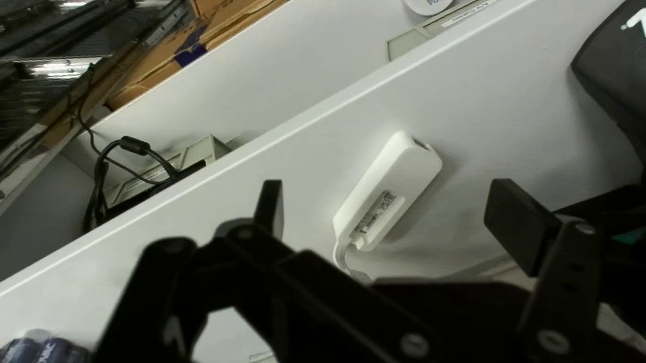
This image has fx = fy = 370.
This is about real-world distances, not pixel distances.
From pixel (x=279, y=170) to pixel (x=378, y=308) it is 15 cm.
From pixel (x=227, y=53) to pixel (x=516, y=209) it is 44 cm.
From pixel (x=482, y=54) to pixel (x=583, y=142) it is 9 cm.
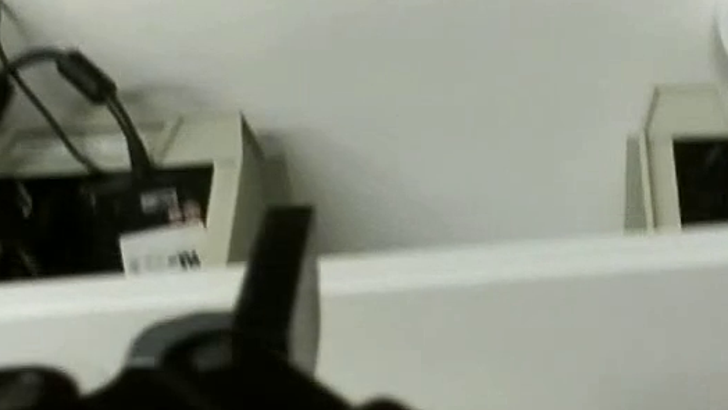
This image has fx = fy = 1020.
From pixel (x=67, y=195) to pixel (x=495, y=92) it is 27 cm.
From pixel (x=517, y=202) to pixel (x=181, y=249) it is 23 cm.
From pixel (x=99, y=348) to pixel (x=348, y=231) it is 35 cm.
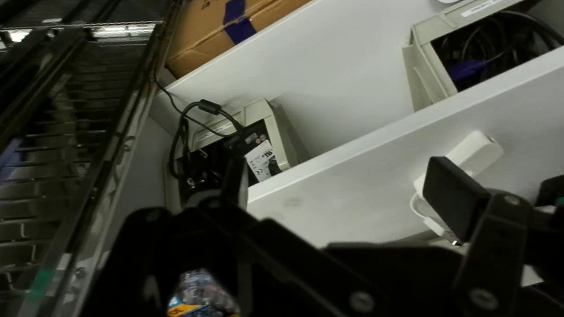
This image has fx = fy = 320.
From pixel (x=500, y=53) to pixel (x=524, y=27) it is 4 cm.
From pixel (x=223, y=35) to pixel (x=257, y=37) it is 12 cm.
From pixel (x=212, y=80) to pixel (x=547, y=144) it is 47 cm.
